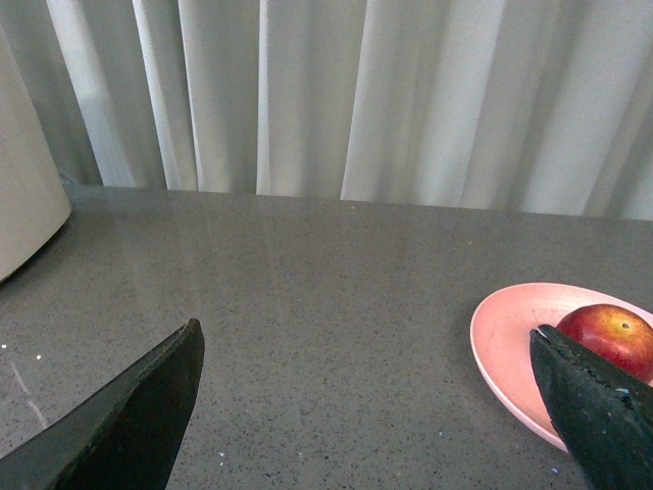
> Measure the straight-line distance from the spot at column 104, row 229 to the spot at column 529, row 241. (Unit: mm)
667 mm
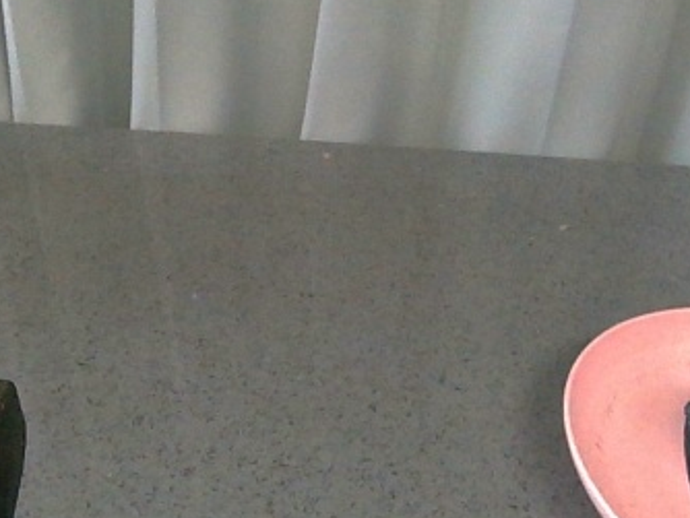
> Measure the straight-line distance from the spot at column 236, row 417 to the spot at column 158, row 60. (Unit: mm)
366 mm
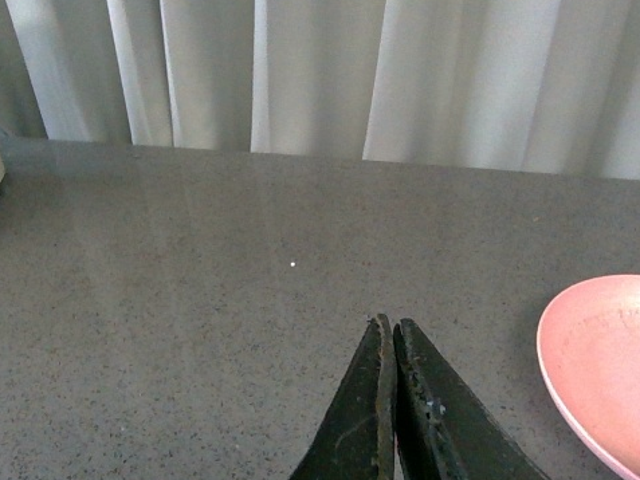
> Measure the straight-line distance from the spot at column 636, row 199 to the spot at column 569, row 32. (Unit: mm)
215 mm
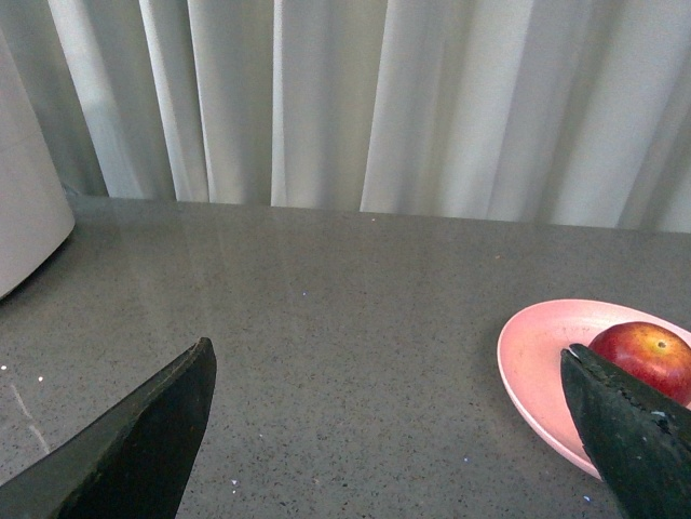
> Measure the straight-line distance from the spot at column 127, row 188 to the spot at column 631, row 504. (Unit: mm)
846 mm
